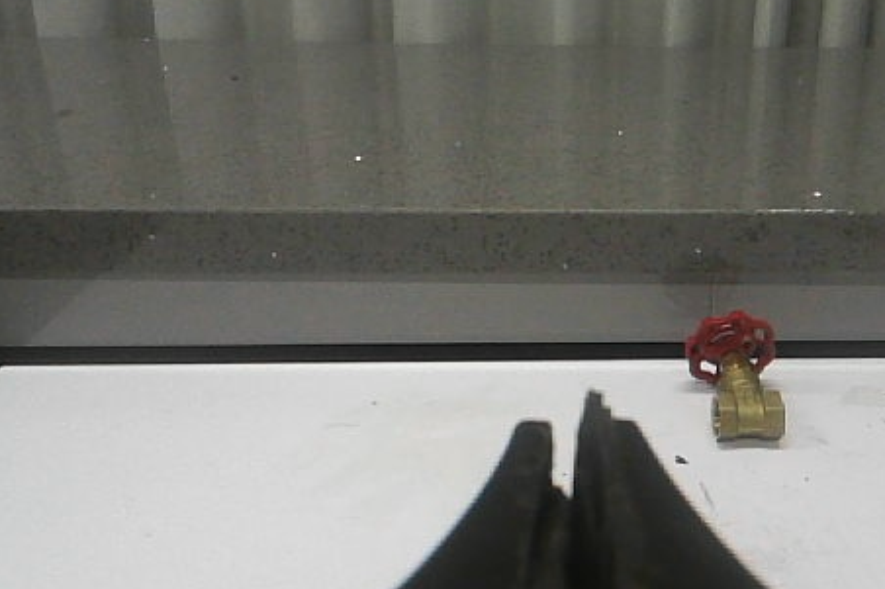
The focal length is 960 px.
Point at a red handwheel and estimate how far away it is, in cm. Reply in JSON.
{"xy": [729, 333], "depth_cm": 52.5}
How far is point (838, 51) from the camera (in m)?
1.07
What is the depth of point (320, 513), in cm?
43.4
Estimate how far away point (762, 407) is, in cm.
48.6
